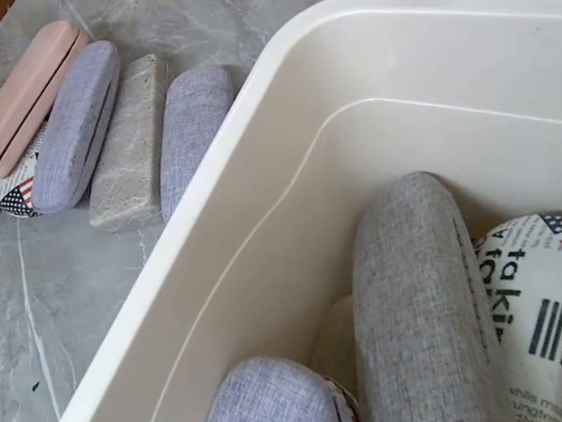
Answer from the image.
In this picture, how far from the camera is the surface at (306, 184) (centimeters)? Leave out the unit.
28.0
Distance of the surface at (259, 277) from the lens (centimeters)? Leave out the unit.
25.9
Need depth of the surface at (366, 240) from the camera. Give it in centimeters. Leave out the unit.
30.1
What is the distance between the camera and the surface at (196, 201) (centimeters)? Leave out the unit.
21.8
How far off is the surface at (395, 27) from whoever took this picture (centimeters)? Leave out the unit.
24.0
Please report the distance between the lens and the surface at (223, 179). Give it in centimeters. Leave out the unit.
22.4
